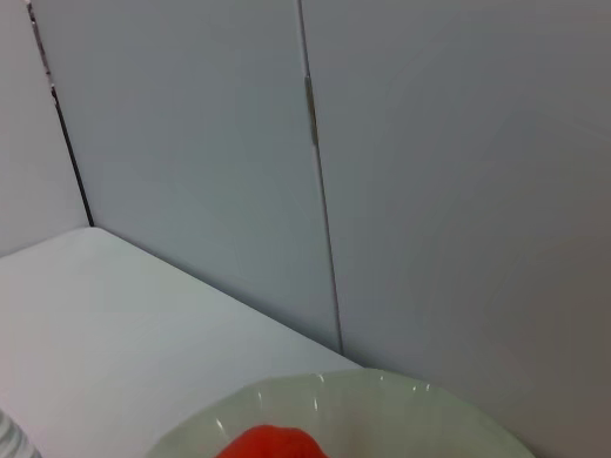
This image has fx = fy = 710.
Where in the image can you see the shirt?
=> No shirt in this image
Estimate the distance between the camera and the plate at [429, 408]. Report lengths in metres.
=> 0.410
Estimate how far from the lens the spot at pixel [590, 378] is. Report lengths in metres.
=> 0.382
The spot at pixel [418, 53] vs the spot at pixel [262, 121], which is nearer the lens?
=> spot at pixel [418, 53]
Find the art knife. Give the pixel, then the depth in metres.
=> Can't see any art knife
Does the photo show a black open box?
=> No
